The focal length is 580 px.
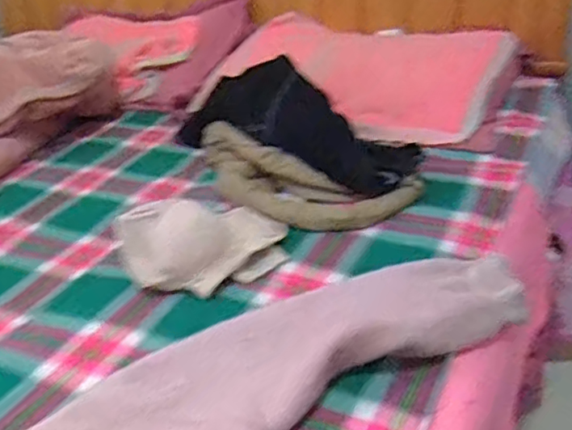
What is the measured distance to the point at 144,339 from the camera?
0.72 metres

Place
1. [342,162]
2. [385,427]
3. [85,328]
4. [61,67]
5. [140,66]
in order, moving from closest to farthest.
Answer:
[385,427] < [85,328] < [342,162] < [61,67] < [140,66]

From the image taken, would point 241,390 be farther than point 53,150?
No

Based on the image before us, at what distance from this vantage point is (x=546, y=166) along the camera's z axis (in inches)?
44.82

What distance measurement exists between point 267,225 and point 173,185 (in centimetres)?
29.1

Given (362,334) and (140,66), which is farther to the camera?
(140,66)

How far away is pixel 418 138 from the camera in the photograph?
109.8 cm

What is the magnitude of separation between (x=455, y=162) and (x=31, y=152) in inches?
34.11

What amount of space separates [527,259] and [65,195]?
878mm

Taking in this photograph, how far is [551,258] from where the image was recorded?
1.12 meters

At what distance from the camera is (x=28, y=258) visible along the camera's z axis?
35.93 inches

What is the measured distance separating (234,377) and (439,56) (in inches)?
37.14

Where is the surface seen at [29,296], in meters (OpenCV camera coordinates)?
(-0.371, 0.117, 0.841)

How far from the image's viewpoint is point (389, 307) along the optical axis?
0.66 meters

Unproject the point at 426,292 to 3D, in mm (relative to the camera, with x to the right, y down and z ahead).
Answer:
(162, 88, 667)

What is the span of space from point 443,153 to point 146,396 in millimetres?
672

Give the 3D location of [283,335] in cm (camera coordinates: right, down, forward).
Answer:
(-0.3, 13.7, 65.8)

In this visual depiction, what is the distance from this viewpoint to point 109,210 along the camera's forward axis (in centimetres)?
100.7

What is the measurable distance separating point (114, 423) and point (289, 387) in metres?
0.17

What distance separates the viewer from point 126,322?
74.6 centimetres

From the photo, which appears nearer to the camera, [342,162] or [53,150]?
[342,162]

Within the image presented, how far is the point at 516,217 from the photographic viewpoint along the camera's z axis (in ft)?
3.50

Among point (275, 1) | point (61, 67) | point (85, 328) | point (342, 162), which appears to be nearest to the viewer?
point (85, 328)
